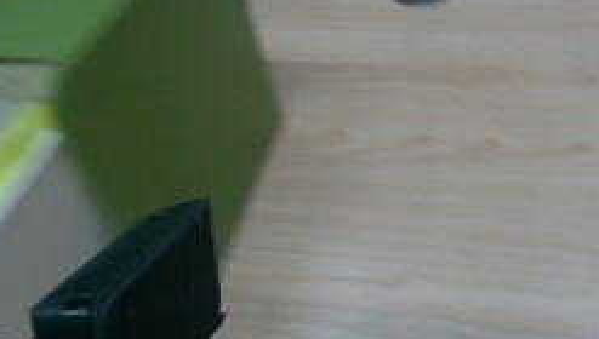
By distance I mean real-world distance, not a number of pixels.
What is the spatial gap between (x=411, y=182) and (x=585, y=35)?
0.170 m

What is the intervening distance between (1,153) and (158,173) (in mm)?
51

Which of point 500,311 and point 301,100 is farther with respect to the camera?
point 301,100

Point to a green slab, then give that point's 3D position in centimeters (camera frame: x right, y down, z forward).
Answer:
(168, 95), at (-4.9, -2.8, 21.3)

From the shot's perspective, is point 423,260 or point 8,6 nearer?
point 8,6

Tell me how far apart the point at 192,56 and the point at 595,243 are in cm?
19.6

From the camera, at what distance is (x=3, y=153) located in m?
0.198

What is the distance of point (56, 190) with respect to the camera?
0.164 m

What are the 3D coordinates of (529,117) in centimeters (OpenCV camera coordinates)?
(13.2, -3.0, 28.9)

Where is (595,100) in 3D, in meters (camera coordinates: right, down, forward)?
(0.172, -0.041, 0.288)

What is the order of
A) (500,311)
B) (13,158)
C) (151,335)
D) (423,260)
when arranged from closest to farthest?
(151,335) → (13,158) → (500,311) → (423,260)

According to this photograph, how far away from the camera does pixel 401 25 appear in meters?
0.376

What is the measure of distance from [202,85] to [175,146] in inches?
1.32

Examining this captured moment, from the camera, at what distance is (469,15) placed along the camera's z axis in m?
0.370

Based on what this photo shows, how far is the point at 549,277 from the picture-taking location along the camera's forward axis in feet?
0.720

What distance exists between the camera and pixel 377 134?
1.000ft

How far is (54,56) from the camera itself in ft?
0.543

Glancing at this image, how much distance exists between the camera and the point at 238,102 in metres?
0.269
